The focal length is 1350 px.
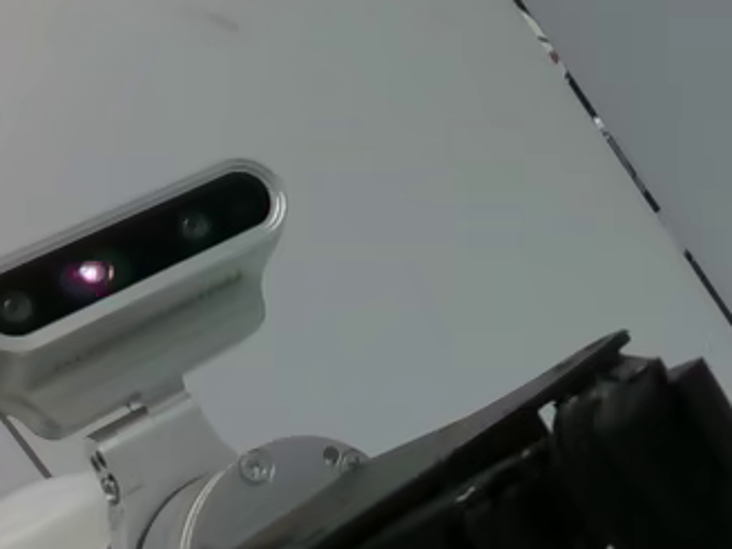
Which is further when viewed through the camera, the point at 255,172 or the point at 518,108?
the point at 518,108

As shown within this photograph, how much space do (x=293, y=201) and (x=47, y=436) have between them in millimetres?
571

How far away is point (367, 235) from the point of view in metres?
0.872

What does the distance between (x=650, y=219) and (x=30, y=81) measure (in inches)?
16.21

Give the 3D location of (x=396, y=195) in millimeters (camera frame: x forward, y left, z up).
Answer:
(876, -19, 52)

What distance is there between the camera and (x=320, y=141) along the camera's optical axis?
86.6cm

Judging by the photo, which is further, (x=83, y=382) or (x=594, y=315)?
(x=594, y=315)

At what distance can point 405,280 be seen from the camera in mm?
877

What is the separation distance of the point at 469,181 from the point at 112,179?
22.7 cm

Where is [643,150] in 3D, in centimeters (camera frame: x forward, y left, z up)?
(87.2, -18.2, 8.1)

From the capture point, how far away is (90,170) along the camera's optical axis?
0.836 meters

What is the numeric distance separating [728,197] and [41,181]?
1.368 ft

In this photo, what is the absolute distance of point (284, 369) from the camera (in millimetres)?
860

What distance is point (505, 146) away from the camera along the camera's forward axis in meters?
0.893

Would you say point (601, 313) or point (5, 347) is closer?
point (5, 347)

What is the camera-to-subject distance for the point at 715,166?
808mm

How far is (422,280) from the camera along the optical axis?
0.879m

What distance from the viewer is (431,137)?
0.882m

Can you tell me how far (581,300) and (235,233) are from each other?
2.105 ft

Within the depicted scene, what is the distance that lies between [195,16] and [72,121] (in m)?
0.100

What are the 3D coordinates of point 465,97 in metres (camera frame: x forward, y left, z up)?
(0.887, -0.065, 0.118)
